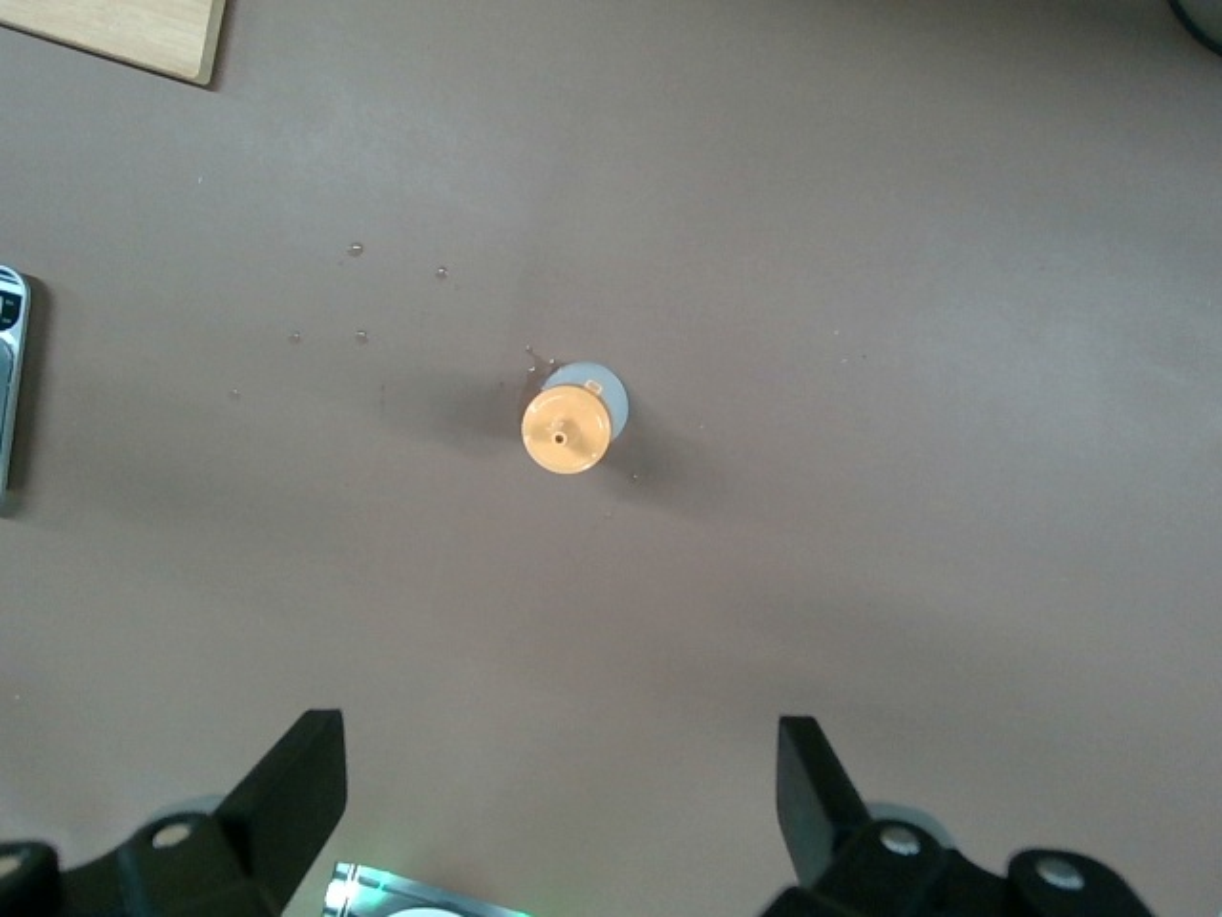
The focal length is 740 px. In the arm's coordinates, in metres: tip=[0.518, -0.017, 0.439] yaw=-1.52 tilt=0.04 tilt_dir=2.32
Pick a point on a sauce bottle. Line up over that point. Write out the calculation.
Sauce bottle: pixel (571, 421)
Spot straight below the gripper: (612, 459)
Error right in the image ≈ -0.020 m
Error up in the image ≈ 0.045 m
Image right, in the arm's axes = (cos(yaw), sin(yaw)) = (cos(-1.52), sin(-1.52)) = (0.051, -0.999)
Image up, in the arm's axes = (-sin(yaw), cos(yaw)) = (0.999, 0.051)
Move = error right * image right + error up * image up = -0.020 * (0.051, -0.999) + 0.045 * (0.999, 0.051) = (0.044, 0.022) m
Target = tip + move = (0.518, -0.017) + (0.044, 0.022) = (0.562, 0.005) m
Length of the move = sqrt(0.044^2 + 0.022^2) = 0.049 m
Lined up already (within 0.02 m)? 0.049 >= 0.02, so no
